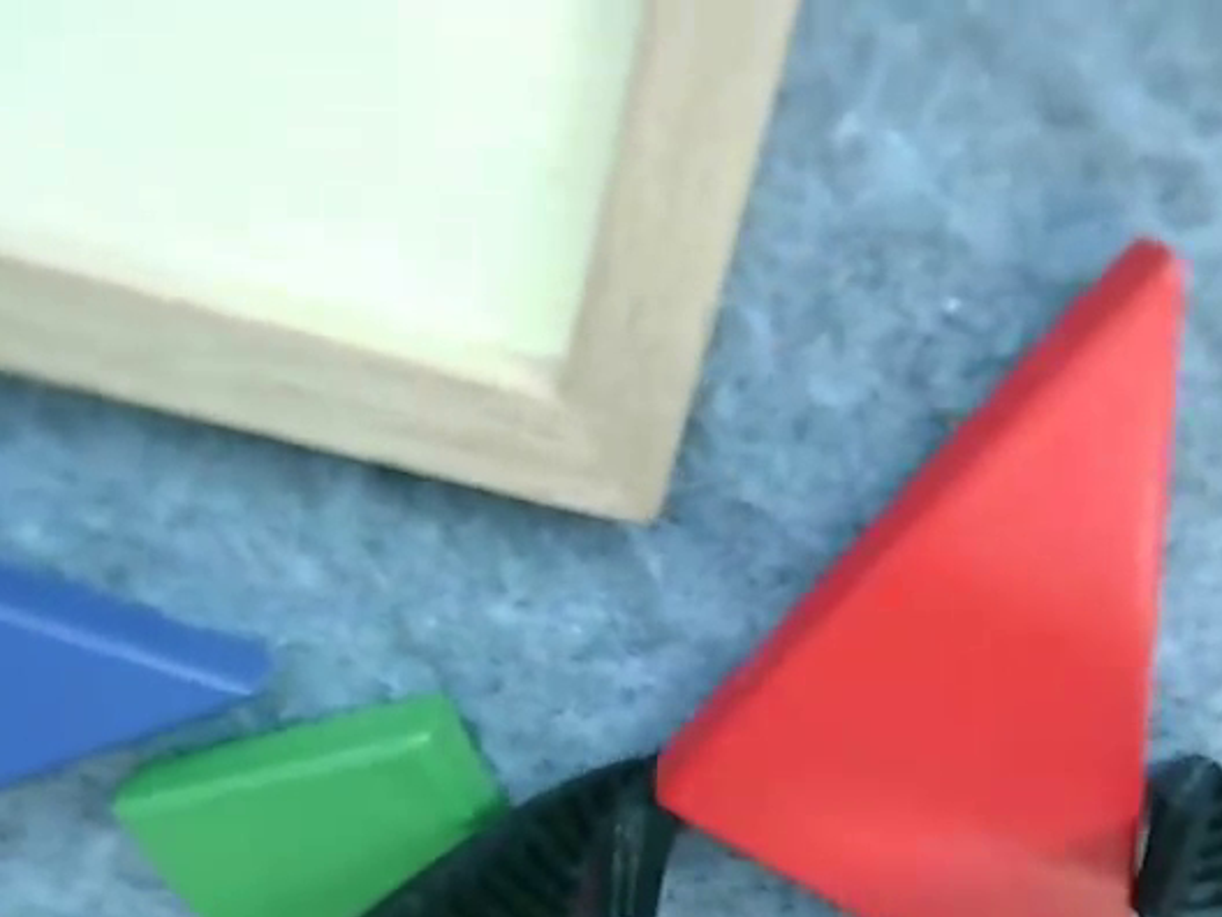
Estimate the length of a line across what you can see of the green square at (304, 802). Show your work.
True span ≈ 3.5 cm
Edge pixels: (181, 897), (439, 698)
Span in pixels = √((439 − 181)² + (897 − 698)²) = 326 px
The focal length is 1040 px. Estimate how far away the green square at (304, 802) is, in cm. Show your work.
Depth = focal length × true span ÷ span in pixels = 1040 × 3.5 ÷ 326 = 11.2 cm
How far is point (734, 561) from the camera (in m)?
0.10
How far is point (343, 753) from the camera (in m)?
0.10
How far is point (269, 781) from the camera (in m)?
0.10
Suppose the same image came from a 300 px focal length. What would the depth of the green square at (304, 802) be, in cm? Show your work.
Depth = focal length × true span ÷ span in pixels = 300 × 3.5 ÷ 326 = 3.2 cm
